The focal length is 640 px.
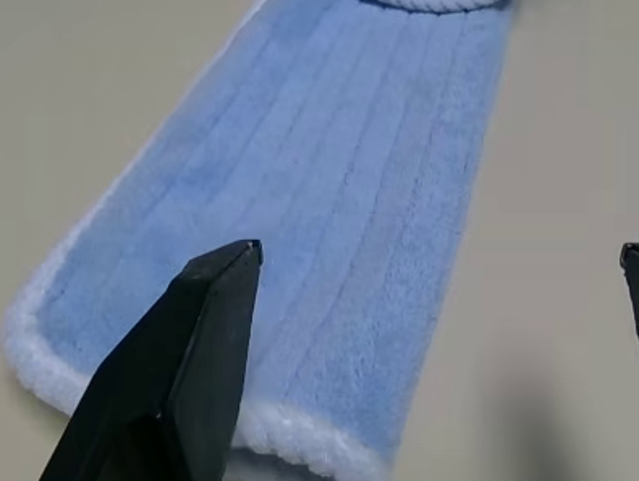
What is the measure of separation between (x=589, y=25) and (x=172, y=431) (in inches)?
10.18

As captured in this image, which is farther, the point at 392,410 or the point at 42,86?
the point at 42,86

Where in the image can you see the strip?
(334, 177)

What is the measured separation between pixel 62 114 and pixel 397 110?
0.428 ft

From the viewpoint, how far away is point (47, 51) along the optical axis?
0.930 ft

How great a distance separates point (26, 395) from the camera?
18.0 centimetres

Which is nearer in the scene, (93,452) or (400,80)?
(93,452)

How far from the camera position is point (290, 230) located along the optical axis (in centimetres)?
19.6

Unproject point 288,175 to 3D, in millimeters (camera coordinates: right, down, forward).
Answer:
(-10, -21, 210)

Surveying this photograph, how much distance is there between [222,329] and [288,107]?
5.64 inches

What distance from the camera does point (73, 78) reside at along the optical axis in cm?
26.9

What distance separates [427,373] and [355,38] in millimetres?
145

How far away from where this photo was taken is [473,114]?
22.5 centimetres

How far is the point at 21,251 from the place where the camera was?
8.35 inches

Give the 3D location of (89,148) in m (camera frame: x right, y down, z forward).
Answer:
(-0.083, -0.034, 0.240)

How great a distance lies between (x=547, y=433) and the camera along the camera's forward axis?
16.0 centimetres

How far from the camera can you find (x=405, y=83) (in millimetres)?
236

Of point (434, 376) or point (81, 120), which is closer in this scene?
point (434, 376)
